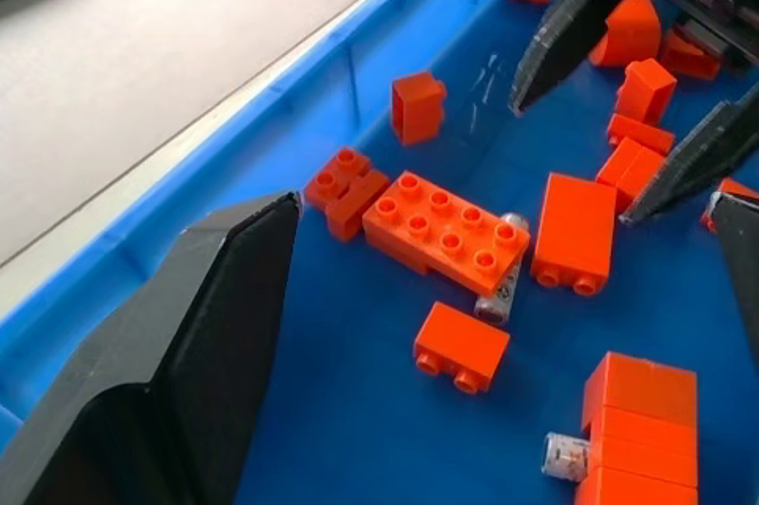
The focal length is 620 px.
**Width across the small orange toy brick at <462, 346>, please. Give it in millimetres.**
28

